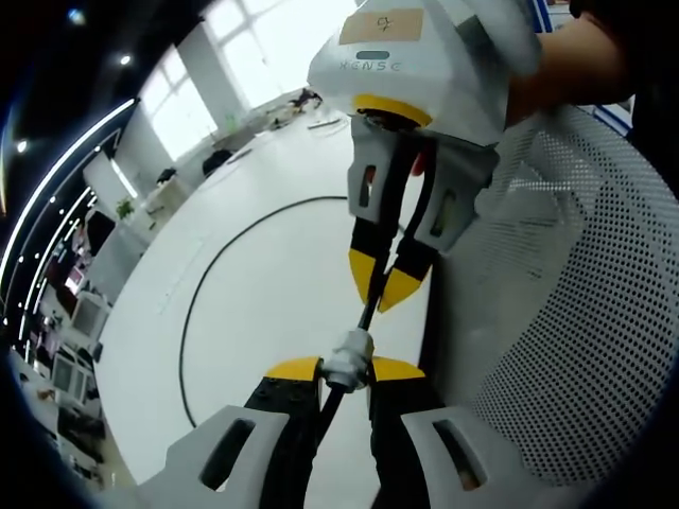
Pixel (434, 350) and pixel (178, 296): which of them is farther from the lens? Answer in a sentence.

I think pixel (178, 296).

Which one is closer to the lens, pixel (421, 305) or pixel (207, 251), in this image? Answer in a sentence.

Pixel (421, 305) is in front.

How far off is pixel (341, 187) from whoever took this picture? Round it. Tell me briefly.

Roughly 47 cm.

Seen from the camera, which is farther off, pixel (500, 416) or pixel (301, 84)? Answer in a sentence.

Pixel (301, 84) lies farther out.

